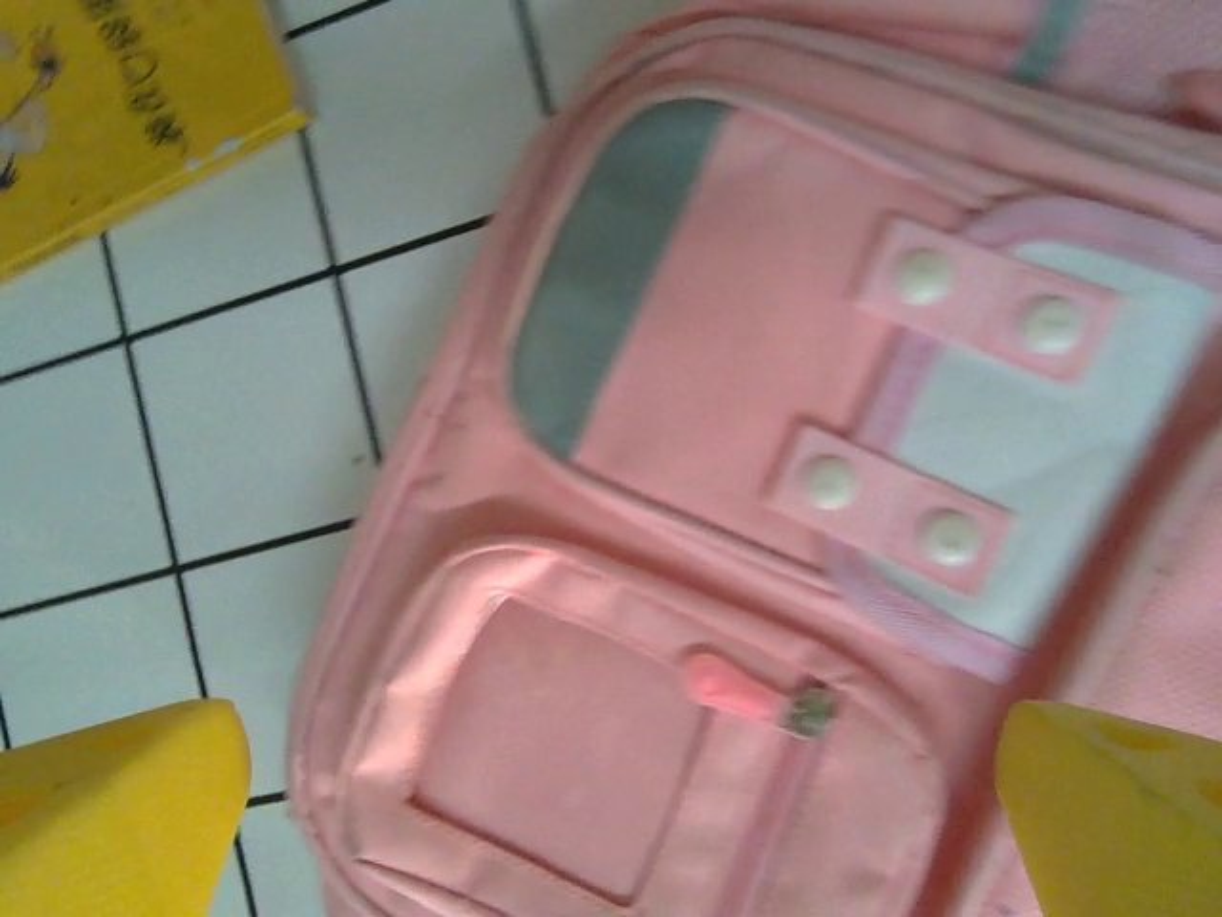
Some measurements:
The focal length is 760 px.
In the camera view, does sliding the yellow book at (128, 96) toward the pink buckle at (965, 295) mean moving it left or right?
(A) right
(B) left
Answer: (A)
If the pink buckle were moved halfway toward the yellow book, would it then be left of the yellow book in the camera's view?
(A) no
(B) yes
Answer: (A)
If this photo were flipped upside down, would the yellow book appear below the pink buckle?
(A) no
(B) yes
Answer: (B)
